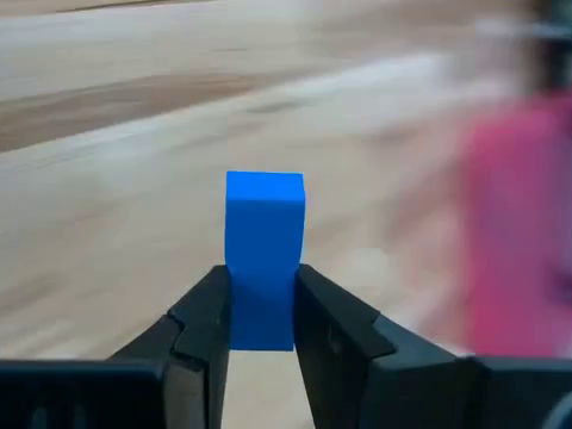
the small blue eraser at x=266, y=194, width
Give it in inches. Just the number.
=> 0.8
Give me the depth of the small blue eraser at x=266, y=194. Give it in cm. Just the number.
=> 10.0
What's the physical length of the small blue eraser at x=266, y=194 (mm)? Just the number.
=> 49
